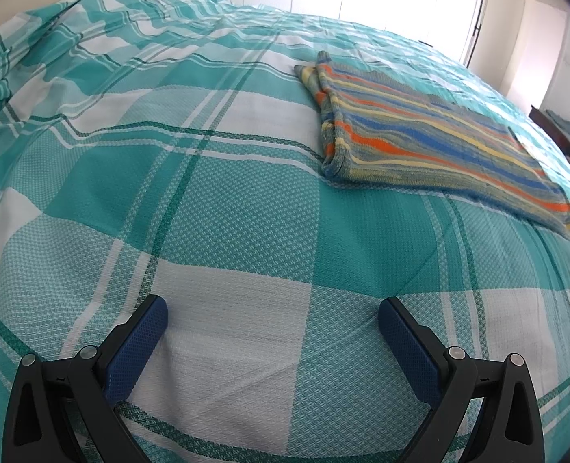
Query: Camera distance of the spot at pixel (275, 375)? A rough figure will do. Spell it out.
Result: Eight centimetres
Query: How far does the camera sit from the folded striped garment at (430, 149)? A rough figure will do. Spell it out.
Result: Eighteen centimetres
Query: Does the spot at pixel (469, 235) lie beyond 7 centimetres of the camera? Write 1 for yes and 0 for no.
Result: 1
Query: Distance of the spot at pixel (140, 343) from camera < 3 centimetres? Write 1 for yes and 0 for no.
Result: 0
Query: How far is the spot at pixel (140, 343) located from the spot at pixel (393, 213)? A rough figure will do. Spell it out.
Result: Fourteen centimetres
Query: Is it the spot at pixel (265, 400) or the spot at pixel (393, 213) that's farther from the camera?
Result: The spot at pixel (393, 213)
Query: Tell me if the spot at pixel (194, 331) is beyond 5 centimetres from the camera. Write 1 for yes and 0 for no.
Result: 1
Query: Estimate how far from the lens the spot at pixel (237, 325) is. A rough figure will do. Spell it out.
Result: Nine centimetres
